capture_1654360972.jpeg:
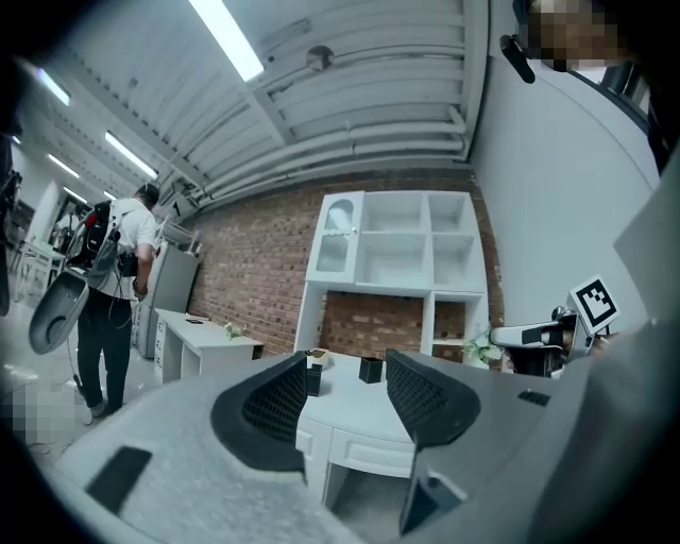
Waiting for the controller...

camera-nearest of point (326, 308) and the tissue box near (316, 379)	The tissue box near (316, 379)
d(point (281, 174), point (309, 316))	64.2 inches
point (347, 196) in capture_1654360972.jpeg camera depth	40.7 inches
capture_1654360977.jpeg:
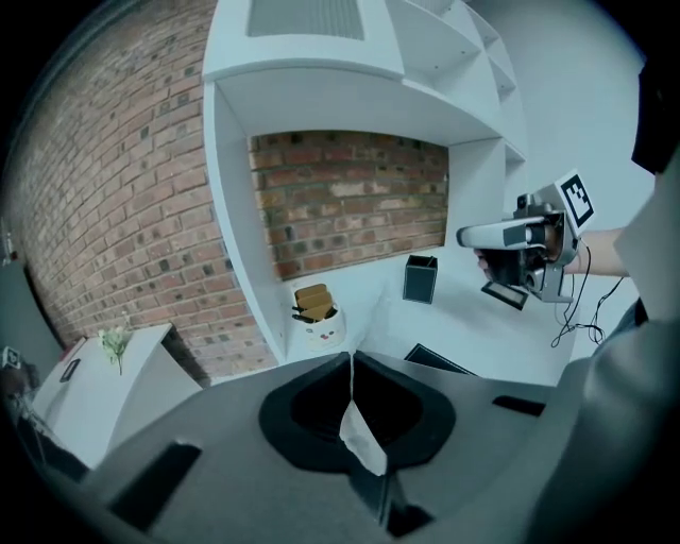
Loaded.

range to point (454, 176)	19.1 inches
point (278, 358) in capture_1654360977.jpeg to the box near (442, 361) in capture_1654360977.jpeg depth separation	4.5 inches
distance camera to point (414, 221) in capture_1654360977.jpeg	24.6 inches
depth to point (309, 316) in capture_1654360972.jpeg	37.9 inches
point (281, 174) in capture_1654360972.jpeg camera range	64.0 inches
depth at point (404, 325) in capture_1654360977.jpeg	14.8 inches
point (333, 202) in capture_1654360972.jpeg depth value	41.4 inches
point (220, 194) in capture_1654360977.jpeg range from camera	6.4 inches
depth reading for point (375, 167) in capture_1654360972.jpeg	57.9 inches
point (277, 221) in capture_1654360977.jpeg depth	18.3 inches
